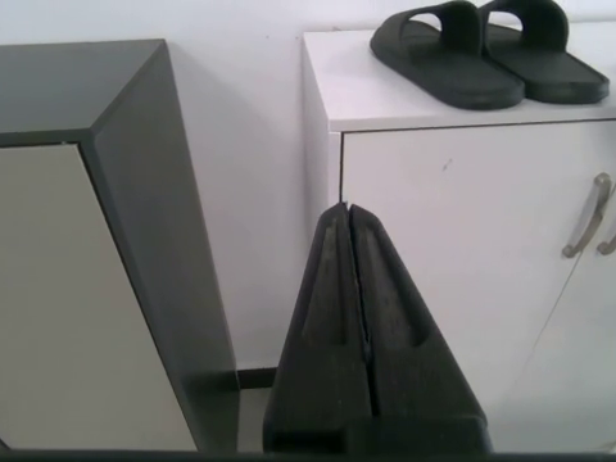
Question: I'm trying to tell which is farther from the camera, pixel (481, 294) or pixel (478, 172).
Answer: pixel (481, 294)

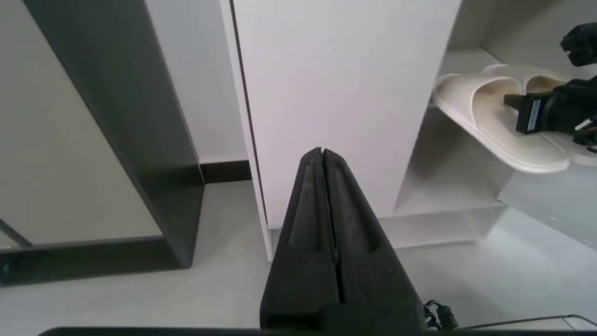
Question: I'm trying to tell which is farther from the camera, pixel (214, 102) or the dark skirting strip at (224, 172).
Answer: the dark skirting strip at (224, 172)

